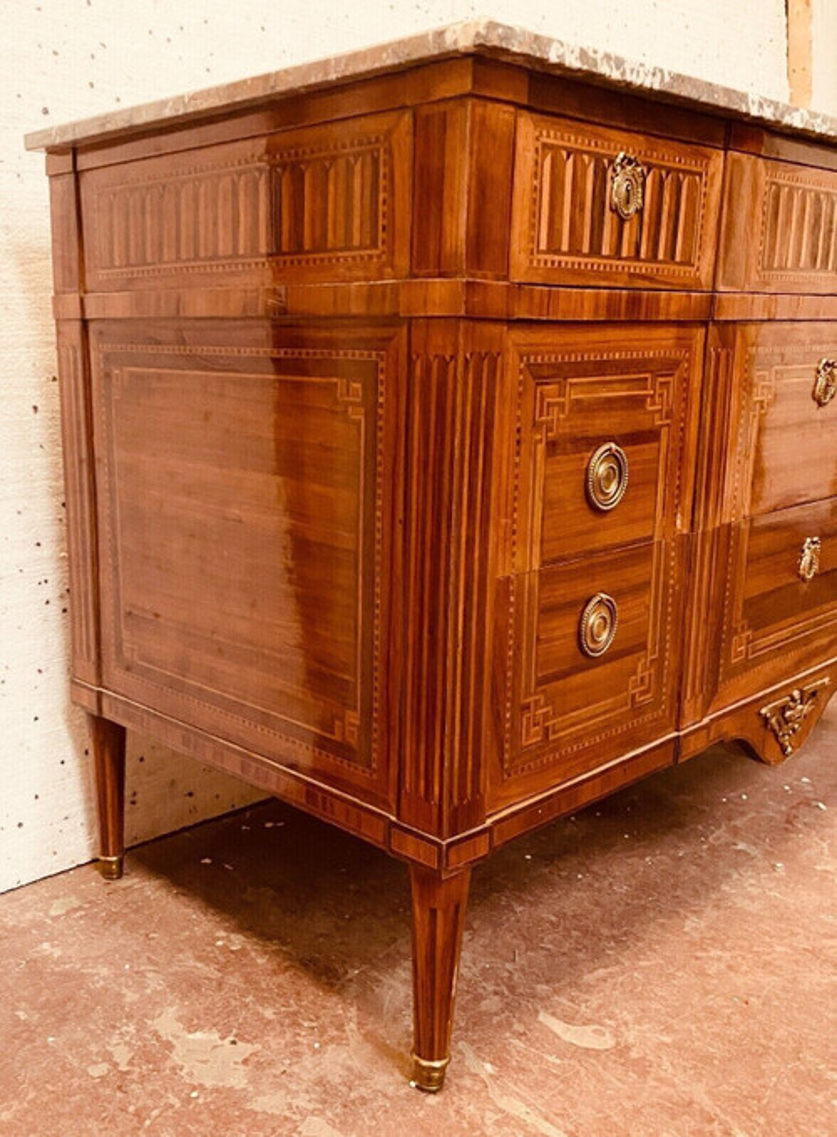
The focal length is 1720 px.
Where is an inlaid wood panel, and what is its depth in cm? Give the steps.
Location: (250, 535)
Edge pixels: (216, 324), (287, 762)
Apparent size = sqrt((287 - 216)**2 + (762 - 324)**2) = 444 px
True size ~ 43.6 cm
Distance = focal length * true size / apparent size = 1720 * 43.6 / 444 = 168.9 cm
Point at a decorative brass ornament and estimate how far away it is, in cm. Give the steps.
Location: (792, 714)
Edge pixels: (775, 739), (824, 679)
Apparent size = sqrt((824 - 775)**2 + (739 - 679)**2) = 77 px
True size ~ 9.0 cm
Distance = focal length * true size / apparent size = 1720 * 9.0 / 77 = 201.0 cm
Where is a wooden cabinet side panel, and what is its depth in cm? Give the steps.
Location: (255, 211)
Edge pixels: (84, 231), (409, 188)
Apparent size = sqrt((409 - 84)**2 + (231 - 188)**2) = 328 px
True size ~ 30.7 cm
Distance = focal length * true size / apparent size = 1720 * 30.7 / 328 = 161.0 cm
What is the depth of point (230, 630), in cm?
173.1
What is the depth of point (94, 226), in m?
1.787
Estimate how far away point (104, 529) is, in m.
1.866
